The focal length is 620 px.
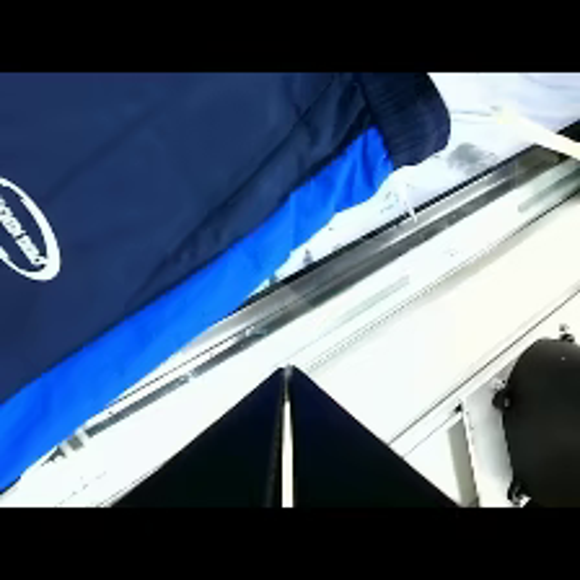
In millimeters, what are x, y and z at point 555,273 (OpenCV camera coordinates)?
(244, -23, 533)

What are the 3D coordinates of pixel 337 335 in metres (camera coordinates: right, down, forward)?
(0.044, 0.023, 0.403)

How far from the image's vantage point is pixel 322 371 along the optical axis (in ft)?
1.32

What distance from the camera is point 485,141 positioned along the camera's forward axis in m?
0.45

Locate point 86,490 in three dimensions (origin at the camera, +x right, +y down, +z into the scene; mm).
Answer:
(-96, 99, 324)

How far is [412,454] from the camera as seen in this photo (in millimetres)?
470

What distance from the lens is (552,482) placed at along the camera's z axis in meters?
0.49

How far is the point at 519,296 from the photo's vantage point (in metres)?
0.51

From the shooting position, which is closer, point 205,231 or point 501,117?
point 205,231

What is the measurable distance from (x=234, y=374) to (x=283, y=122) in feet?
0.48

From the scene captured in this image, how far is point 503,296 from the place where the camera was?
49.7 centimetres

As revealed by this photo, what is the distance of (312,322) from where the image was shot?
389 millimetres

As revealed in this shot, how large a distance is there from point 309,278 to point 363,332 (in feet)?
0.21

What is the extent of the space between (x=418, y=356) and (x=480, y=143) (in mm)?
159

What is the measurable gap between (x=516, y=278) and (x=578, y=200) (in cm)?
9.8

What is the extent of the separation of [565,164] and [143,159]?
14.85 inches

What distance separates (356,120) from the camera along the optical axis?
0.35m

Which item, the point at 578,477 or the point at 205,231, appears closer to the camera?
the point at 205,231

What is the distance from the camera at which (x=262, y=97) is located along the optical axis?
12.75 inches

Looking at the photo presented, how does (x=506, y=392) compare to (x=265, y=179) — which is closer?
(x=265, y=179)

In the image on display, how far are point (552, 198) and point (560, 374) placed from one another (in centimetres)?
14.4
